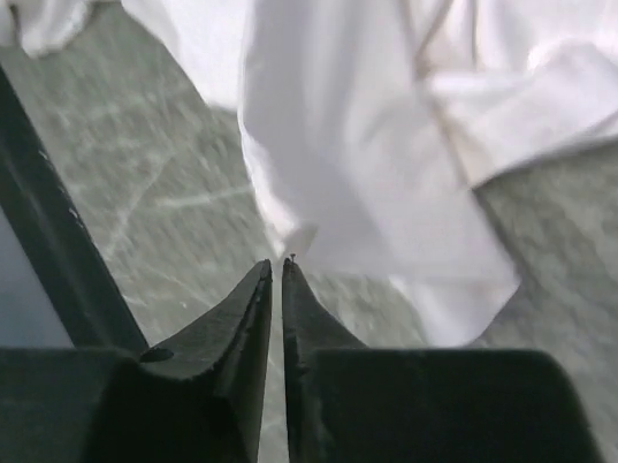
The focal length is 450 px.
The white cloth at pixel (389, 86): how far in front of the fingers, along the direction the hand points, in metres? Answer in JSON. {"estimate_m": 0.101}
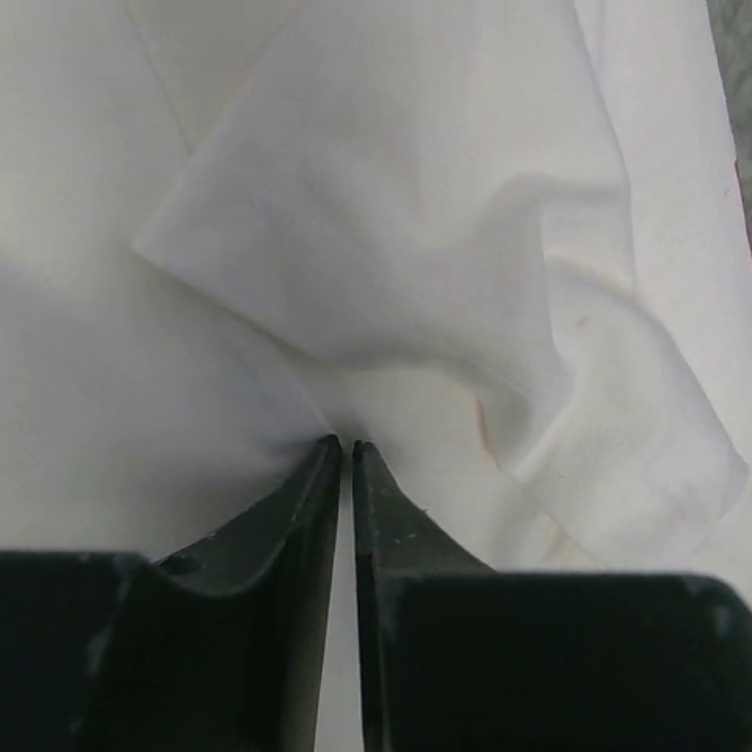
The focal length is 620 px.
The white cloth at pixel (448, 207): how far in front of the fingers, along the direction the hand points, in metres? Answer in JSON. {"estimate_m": 0.042}
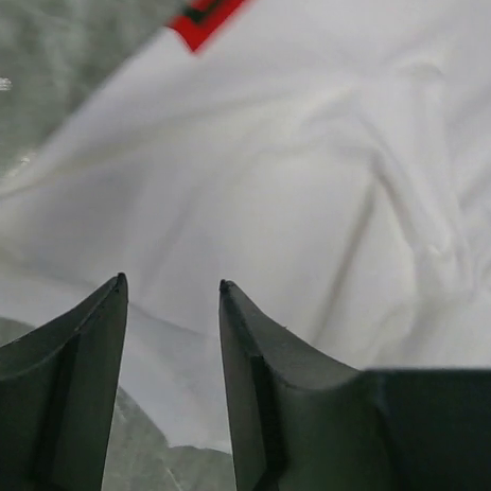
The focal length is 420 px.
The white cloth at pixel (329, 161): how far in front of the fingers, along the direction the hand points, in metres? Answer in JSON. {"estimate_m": 0.129}
